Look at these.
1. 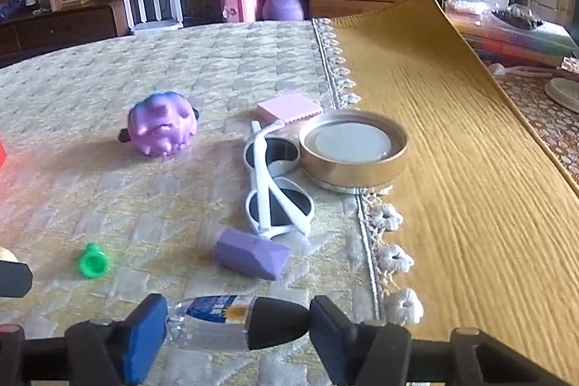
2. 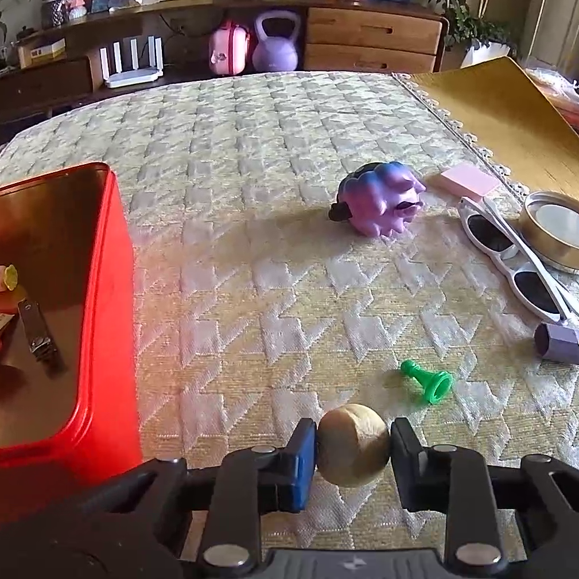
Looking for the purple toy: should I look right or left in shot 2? Right
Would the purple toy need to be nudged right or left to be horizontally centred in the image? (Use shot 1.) Right
